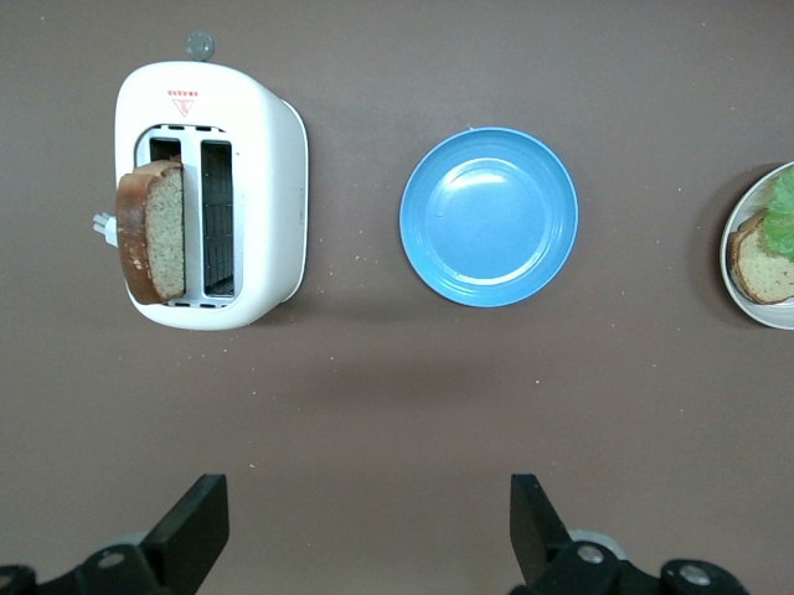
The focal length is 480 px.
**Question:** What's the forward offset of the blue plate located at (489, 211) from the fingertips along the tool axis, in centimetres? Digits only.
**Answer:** 39.6

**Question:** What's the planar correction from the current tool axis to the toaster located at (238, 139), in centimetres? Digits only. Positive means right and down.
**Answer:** (-12.0, -17.4)

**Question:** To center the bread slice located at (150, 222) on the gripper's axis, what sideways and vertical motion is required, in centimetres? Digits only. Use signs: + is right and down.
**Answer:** (-16.7, -10.4)

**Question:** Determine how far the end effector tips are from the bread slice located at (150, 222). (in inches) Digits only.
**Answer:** 10.6

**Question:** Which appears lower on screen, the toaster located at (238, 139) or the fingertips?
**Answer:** the fingertips

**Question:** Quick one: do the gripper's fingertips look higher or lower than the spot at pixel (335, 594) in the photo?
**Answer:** higher

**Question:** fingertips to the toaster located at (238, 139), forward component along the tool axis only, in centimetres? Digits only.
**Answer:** 23.6

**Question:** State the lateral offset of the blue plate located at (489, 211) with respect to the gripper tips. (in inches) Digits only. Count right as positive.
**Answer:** +4.3

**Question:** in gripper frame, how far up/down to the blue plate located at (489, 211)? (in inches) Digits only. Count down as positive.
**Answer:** -5.2

